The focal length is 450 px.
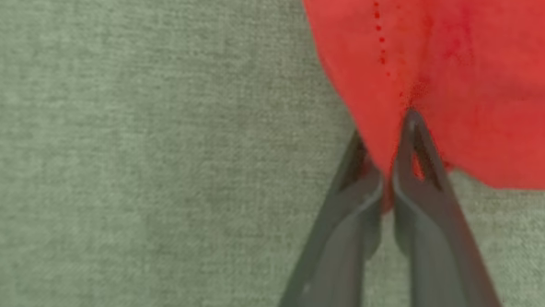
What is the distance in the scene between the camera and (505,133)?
0.308 feet

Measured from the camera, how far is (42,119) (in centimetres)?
10.6

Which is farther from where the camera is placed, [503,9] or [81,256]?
[81,256]

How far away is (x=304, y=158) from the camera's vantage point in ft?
0.322

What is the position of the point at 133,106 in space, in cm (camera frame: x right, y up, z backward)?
(-2.8, 1.0, -10.3)

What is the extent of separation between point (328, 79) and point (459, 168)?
0.036m

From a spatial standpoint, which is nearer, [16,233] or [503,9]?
[503,9]

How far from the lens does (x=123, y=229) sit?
106 millimetres

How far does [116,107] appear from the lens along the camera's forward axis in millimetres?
103

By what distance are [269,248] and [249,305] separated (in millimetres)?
12

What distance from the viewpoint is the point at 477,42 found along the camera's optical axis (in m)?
0.090

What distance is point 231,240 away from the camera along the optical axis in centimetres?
10.3

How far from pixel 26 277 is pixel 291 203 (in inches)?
2.22

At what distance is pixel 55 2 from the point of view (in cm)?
10.3

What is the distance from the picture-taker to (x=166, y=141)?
4.03 inches

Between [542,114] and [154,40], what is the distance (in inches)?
3.41

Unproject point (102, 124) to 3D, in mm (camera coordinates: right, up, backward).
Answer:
(-34, 6, -104)

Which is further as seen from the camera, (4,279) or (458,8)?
(4,279)

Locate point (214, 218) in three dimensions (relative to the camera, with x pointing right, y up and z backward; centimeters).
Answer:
(-1.1, -1.3, -10.3)

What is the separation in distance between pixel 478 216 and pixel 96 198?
0.081m

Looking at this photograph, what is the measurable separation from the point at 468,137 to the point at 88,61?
0.083 m
